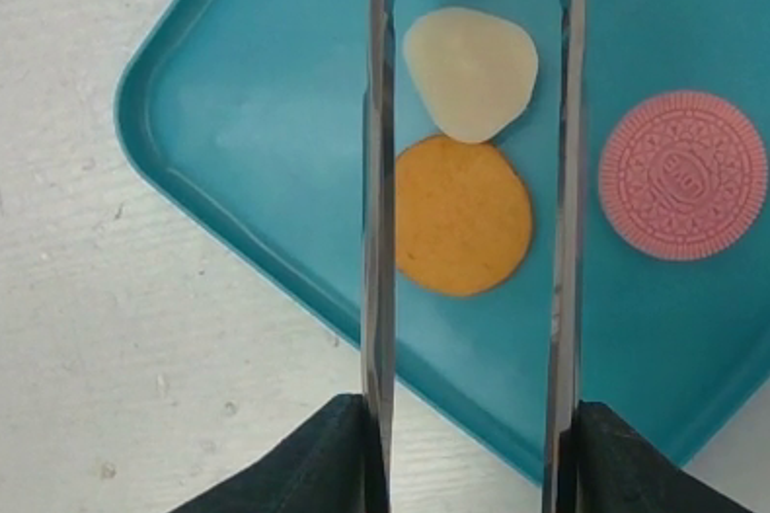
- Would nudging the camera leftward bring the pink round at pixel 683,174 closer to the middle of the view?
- No
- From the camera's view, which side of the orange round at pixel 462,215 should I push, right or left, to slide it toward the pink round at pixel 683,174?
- Left
